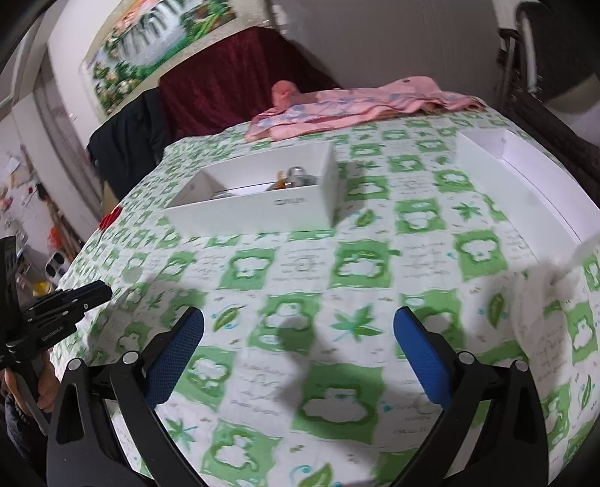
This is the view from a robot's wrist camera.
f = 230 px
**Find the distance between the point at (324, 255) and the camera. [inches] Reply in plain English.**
The depth of the point at (324, 255) is 7.0 inches.

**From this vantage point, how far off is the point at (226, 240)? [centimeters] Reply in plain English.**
In this image, the depth of the point at (226, 240) is roughly 22.8 centimeters.

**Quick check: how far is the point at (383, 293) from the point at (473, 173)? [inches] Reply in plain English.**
The point at (383, 293) and the point at (473, 173) sit about 6.8 inches from each other.

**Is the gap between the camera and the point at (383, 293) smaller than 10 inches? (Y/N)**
Y

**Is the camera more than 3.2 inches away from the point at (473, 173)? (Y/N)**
Y

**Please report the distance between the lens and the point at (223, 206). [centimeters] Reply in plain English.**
Looking through the camera, the point at (223, 206) is about 20.4 centimeters away.

